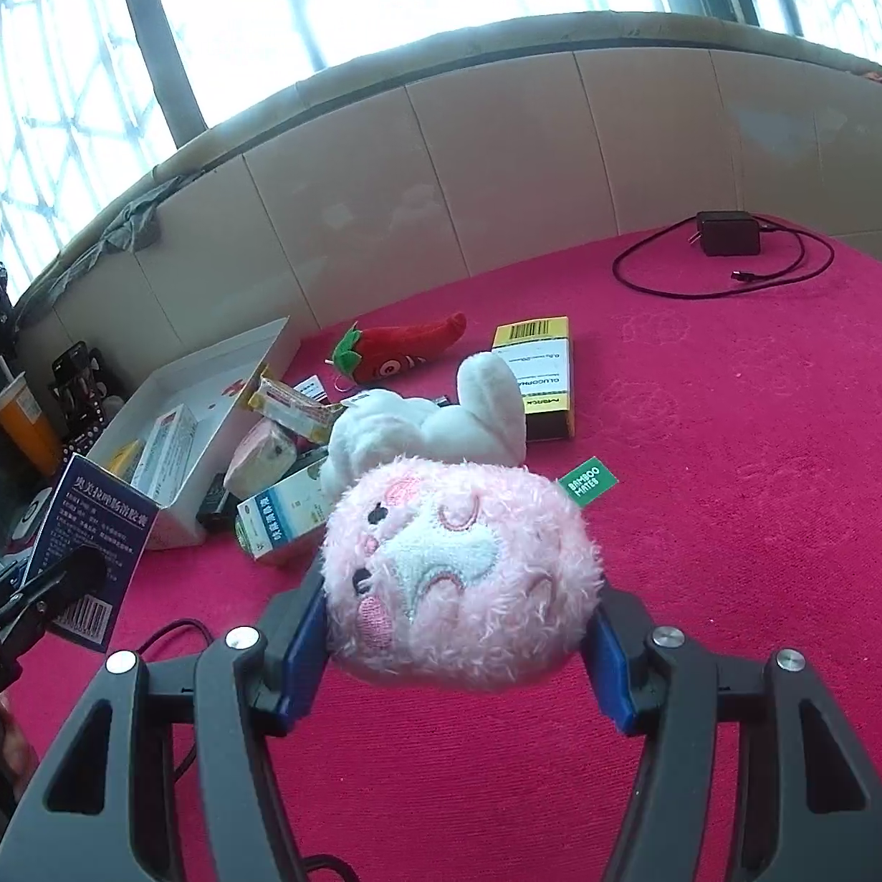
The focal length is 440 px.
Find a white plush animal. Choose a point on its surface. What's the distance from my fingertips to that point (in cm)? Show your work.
Where the fingertips would meet: pixel (458, 558), depth ≈ 12.9 cm
White plush animal: pixel (386, 424), depth ≈ 18.5 cm
Forward = object depth − fingertip depth = 18.5 − 12.9 = 5.6 cm
Right of the fingertips ≈ -3.0 cm
Down from the fingertips ≈ -4.2 cm
Distance = √(forward² + right² + down²) = √(5.6² + (-3.0)² + (-4.2)²) = 7.6 cm
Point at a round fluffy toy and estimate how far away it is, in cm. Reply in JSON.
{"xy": [461, 576], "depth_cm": 8.5}
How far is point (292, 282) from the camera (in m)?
0.492
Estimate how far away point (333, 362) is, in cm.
35.9
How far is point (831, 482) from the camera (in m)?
0.163
